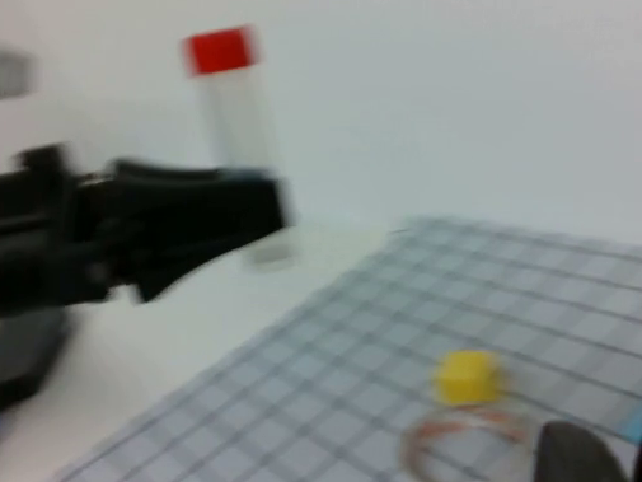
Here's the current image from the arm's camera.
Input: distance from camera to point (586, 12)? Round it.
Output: 62 centimetres.
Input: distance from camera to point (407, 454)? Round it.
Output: 53 centimetres.
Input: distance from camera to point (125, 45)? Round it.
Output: 110 centimetres.
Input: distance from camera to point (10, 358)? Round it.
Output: 83 centimetres.
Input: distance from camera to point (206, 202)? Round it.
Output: 32 centimetres.
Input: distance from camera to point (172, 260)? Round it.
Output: 33 centimetres.
